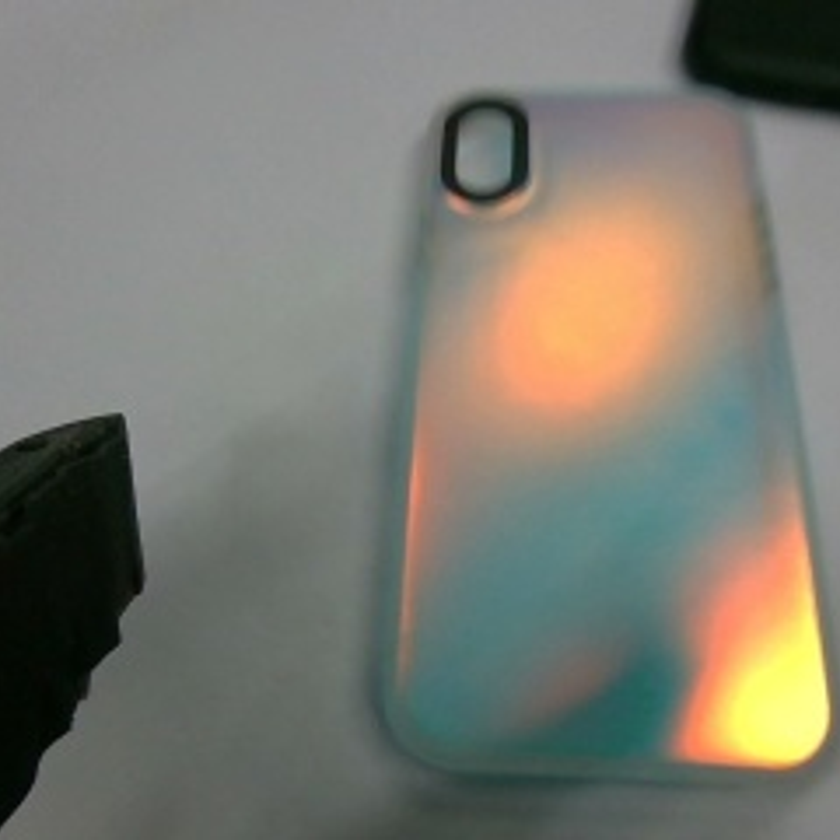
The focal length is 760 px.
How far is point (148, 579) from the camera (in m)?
0.145
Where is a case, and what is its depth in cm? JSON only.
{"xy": [603, 435], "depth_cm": 15.3}
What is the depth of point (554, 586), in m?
0.142
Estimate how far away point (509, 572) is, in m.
0.143
